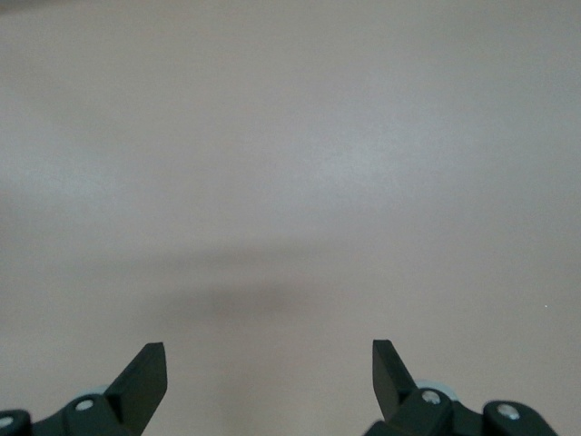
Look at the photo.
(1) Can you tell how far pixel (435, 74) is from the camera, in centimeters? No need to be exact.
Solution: Around 57 centimeters.
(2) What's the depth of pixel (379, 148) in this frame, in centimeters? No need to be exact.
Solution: Estimated at 59 centimeters.
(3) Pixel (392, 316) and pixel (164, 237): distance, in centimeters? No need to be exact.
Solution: About 42 centimeters.
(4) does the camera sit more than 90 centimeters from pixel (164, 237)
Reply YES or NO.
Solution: NO
